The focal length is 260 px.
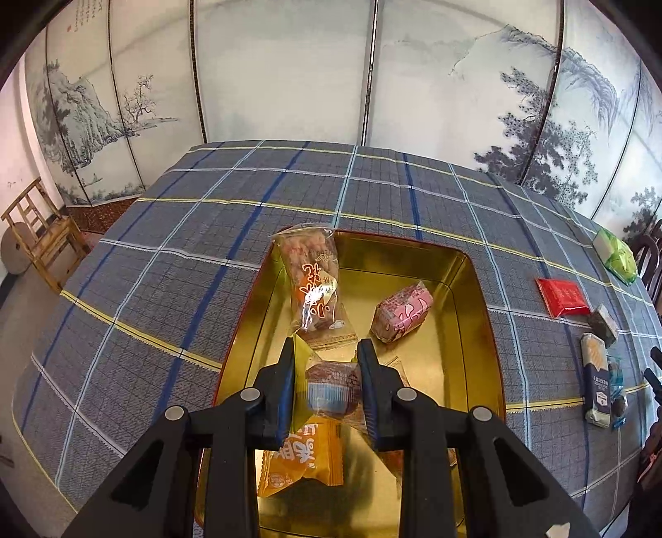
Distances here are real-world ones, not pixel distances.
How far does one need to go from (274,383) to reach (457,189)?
1.489ft

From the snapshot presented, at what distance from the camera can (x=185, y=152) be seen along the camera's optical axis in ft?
2.341

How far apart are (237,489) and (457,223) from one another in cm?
37.5

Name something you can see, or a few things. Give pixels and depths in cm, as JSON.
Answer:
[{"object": "wrapped cupcake", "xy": [333, 391], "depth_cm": 9.2}, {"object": "plaid tablecloth", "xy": [165, 269], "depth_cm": 24.8}, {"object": "gold tin", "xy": [467, 331], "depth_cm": 19.6}]

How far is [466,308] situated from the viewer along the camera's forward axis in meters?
0.203

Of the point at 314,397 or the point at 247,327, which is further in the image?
the point at 247,327

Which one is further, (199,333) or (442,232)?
(442,232)

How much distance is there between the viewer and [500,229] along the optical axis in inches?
13.04

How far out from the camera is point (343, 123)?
58.9 cm

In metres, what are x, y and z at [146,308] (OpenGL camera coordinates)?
(-0.190, -0.028, -0.213)

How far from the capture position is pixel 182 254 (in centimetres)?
26.4

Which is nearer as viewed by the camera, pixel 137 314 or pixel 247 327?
pixel 247 327

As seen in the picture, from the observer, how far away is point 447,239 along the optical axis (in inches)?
11.87

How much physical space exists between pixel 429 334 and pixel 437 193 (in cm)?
26.9

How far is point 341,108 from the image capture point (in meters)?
0.558

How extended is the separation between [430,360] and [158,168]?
113.1cm

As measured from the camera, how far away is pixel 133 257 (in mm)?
260

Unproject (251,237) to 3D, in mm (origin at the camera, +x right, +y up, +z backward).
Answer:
(-91, 52, -285)
